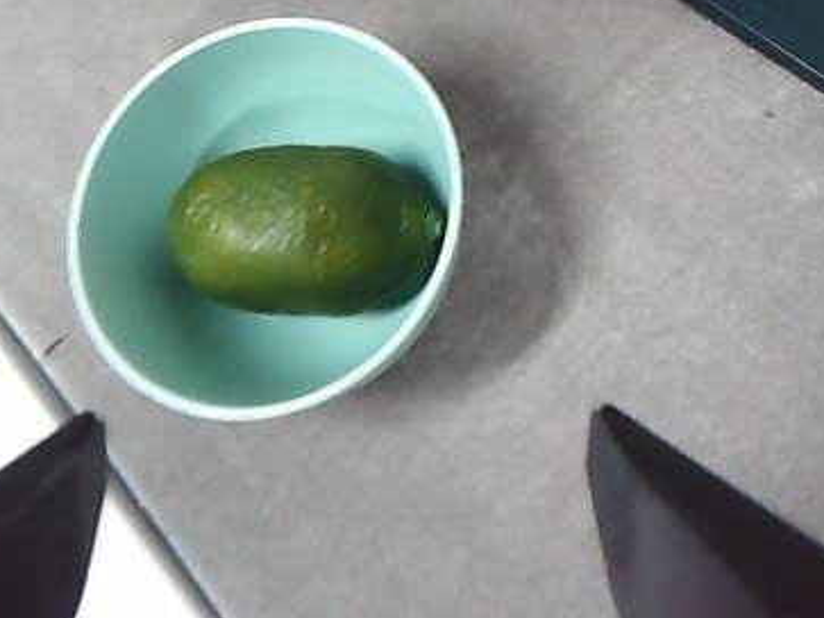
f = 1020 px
[request] What about the bowl at column 130, row 291, within 40 cm of the jaw tips?
[reply] Yes.
